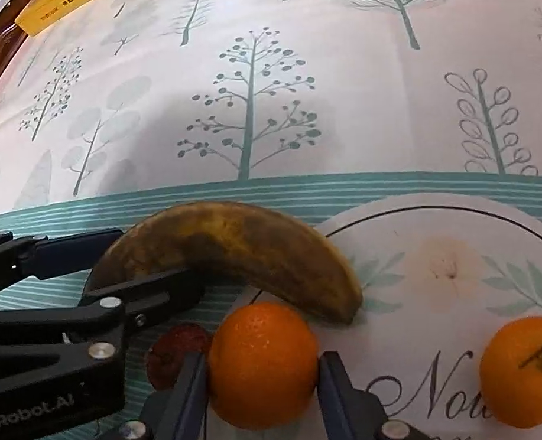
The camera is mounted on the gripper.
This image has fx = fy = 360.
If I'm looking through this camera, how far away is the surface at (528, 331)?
9.2 centimeters
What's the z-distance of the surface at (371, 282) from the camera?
14.3 centimeters
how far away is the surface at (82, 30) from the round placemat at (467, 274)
46.3 centimeters
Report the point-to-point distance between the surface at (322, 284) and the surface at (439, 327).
5.2 centimeters
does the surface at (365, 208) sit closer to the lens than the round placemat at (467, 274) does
nope
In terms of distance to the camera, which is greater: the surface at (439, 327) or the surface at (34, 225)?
the surface at (34, 225)
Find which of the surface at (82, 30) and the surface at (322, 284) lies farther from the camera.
the surface at (82, 30)
